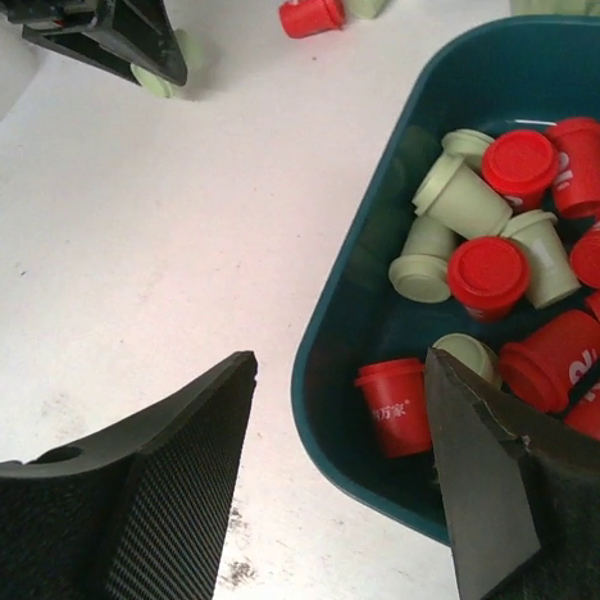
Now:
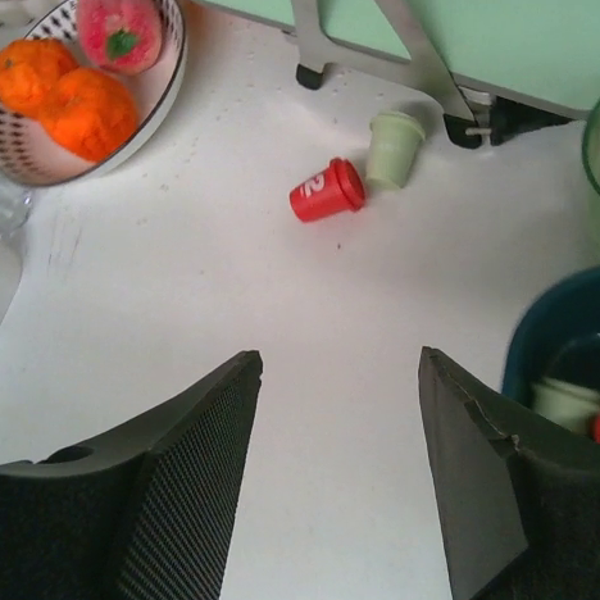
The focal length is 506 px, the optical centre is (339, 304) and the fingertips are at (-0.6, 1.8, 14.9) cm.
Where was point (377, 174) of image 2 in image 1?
out of view
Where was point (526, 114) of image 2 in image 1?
out of view
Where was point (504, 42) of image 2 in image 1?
out of view
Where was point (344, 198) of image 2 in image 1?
[326, 12]
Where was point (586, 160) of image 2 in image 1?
out of view
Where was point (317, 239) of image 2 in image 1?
[298, 53]
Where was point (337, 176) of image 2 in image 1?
out of view
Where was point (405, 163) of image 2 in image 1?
out of view
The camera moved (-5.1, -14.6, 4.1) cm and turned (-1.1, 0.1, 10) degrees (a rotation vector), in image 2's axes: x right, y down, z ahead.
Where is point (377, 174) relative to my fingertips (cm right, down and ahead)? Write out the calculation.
Same point in image 1: out of view, so can't triangulate
Depth by eye ≈ 31.0 cm
Right of the camera = (x - centre x) × depth / focal length = (377 - 339) × 31.0 / 506 = 2.3 cm
Down from the camera = (y - centre y) × depth / focal length = (174 - 304) × 31.0 / 506 = -8.0 cm
From the fingertips = (right, down, depth) - fingertips = (2.3, -8.0, 31.0) - (-0.6, 1.8, 14.9) = (2.9, -9.8, 16.1) cm
Would closing now pinch that exact spot? no
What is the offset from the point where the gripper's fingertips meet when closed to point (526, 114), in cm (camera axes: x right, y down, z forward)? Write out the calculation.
Same point in image 1: out of view, so can't triangulate
Depth by eye ≈ 29.3 cm
Right of the camera = (x - centre x) × depth / focal length = (526 - 339) × 29.3 / 506 = 10.8 cm
Down from the camera = (y - centre y) × depth / focal length = (114 - 304) × 29.3 / 506 = -11.0 cm
From the fingertips = (right, down, depth) - fingertips = (10.8, -11.0, 29.3) - (-0.6, 1.8, 14.9) = (11.4, -12.8, 14.4) cm
Would closing now pinch that exact spot? no
